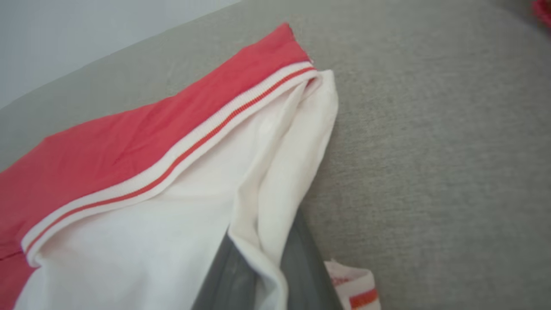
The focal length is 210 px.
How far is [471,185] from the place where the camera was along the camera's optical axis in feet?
0.273

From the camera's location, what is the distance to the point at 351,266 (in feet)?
0.272

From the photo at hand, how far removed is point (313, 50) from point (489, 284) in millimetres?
157

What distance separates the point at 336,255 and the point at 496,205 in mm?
65

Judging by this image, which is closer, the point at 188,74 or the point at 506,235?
the point at 506,235

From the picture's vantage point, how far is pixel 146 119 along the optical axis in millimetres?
165

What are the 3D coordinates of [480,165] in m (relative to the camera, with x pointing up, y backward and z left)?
(0.002, -0.085, -0.086)

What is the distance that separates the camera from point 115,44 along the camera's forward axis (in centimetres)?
46.1

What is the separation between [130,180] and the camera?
0.134 meters

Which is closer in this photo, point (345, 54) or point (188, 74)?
point (345, 54)

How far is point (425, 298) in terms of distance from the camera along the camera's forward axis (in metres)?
0.073

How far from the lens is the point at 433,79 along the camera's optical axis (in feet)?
0.363

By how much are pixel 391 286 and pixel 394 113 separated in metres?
0.080

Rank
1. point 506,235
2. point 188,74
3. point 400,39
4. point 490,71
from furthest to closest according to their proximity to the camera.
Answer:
point 188,74, point 400,39, point 490,71, point 506,235

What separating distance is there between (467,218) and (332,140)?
0.065 m

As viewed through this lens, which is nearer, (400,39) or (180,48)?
(400,39)

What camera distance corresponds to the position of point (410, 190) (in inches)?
3.50

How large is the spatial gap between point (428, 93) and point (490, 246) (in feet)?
0.250

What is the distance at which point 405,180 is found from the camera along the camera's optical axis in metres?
0.091

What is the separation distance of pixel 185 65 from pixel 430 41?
0.193m

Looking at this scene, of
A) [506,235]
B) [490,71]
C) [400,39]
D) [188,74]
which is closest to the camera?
[506,235]

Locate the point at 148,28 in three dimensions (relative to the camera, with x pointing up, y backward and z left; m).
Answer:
(0.302, -0.434, 0.270)

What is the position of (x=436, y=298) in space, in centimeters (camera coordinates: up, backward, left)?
(-4.5, -7.2, -5.7)
